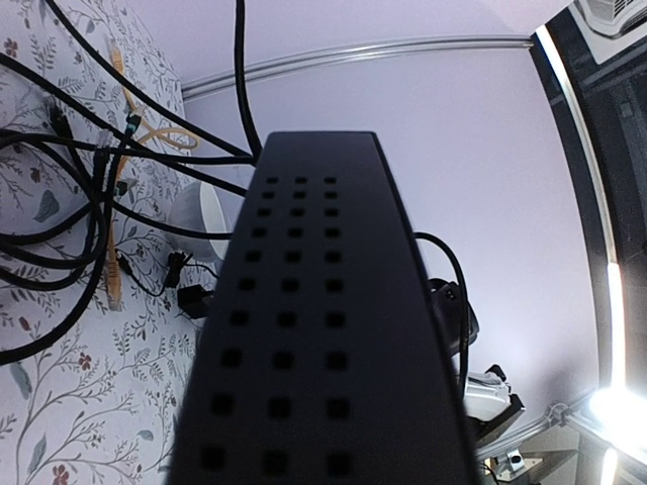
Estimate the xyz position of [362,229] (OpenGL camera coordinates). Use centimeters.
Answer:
(0.8, 0.2, -6.5)

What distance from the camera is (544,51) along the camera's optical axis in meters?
1.75

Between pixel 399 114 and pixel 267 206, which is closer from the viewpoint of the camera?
pixel 267 206

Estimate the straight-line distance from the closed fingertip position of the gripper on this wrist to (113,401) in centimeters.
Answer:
21.6

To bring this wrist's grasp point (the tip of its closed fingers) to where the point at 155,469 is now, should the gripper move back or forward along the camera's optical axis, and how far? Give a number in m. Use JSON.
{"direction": "back", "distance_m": 0.040}

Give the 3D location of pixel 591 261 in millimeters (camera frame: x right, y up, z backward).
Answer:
(1816, -157, -1812)

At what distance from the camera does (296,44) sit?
0.67 m

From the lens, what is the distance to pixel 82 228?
238 mm

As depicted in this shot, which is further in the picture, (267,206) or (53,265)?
(53,265)

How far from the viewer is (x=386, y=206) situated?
0.236ft

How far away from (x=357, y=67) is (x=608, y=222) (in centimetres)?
187.3

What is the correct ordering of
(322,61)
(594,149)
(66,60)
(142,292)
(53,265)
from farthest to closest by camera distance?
(594,149)
(322,61)
(142,292)
(66,60)
(53,265)

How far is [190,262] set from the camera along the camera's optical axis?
49.9cm

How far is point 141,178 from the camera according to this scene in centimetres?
37.9

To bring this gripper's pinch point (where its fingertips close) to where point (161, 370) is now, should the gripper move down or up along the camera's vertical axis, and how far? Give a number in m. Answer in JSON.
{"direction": "down", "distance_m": 0.085}

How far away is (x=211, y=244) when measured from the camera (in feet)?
1.37

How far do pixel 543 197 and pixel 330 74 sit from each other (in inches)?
24.45

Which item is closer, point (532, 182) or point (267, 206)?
point (267, 206)

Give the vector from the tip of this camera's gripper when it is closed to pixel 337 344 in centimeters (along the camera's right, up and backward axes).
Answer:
(0.2, 3.8, 4.9)

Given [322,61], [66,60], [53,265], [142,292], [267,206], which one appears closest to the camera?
[267,206]

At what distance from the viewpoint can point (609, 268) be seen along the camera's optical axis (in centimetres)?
161.7

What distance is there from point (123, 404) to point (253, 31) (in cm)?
64.7

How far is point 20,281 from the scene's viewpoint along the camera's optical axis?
0.498 ft

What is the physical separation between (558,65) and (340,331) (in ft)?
7.97

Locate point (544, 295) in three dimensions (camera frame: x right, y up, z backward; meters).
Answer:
(0.577, -0.149, -0.752)

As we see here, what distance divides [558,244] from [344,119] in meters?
0.64

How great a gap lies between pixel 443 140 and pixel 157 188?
62.1cm
